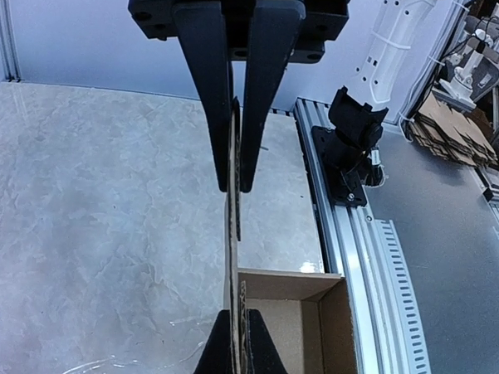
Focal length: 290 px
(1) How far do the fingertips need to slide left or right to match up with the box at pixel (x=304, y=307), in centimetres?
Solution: 7.3cm right.
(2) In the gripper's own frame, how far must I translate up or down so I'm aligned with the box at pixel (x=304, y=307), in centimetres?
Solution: 16.1cm down.
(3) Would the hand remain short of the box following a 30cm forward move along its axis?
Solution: No.
